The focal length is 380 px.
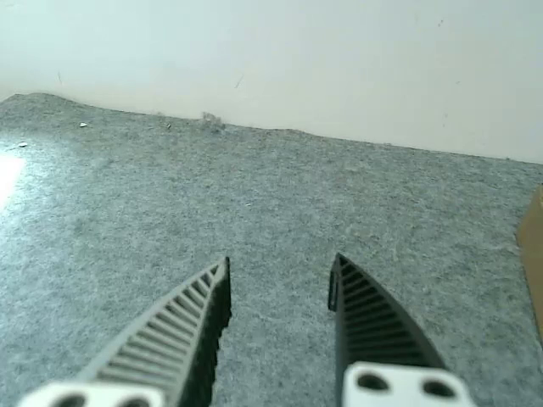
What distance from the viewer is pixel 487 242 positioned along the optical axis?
12.46 inches

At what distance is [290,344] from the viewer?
0.788 ft

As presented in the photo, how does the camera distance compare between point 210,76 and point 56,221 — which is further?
point 210,76

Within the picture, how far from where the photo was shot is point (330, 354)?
0.236 meters

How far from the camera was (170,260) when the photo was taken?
0.295 meters

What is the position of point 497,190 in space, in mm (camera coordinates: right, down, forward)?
(223, -14, 376)

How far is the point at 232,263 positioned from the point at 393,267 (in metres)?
0.123

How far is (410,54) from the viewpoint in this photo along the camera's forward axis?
1.257 feet

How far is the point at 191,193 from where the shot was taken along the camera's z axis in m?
0.362

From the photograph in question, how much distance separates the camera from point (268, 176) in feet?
1.268

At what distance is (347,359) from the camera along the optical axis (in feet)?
0.278

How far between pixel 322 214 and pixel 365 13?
0.658 ft

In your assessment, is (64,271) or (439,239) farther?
(439,239)

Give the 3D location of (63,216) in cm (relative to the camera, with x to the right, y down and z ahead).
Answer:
(-18.0, 1.0, 33.4)

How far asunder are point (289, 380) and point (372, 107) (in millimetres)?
307

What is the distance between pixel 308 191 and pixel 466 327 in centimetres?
17.5

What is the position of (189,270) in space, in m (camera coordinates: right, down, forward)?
(-0.060, 0.049, 0.287)

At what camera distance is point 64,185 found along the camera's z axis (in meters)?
0.369

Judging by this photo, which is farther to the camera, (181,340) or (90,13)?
(90,13)

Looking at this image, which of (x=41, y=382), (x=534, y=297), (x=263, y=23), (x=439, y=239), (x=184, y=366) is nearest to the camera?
(x=184, y=366)

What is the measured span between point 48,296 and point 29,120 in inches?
11.84

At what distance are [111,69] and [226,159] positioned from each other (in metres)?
0.199

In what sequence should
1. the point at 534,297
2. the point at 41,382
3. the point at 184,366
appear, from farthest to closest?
the point at 534,297
the point at 41,382
the point at 184,366
